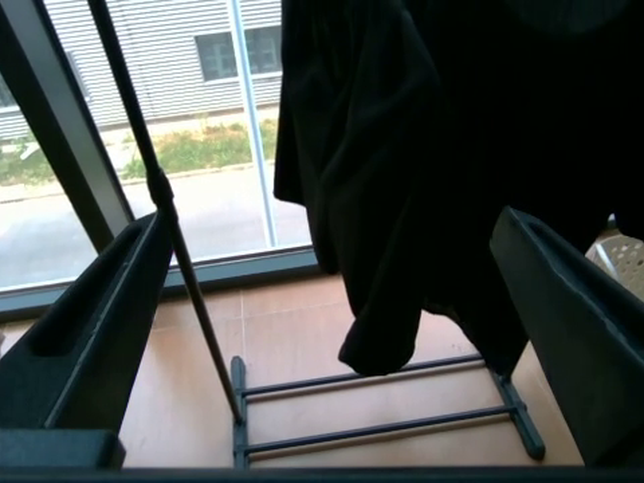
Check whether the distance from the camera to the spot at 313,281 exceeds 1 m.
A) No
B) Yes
B)
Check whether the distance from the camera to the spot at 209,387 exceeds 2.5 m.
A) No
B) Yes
A)
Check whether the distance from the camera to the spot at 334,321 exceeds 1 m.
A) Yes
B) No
A)
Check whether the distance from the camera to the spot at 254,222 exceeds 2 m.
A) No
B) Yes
A)
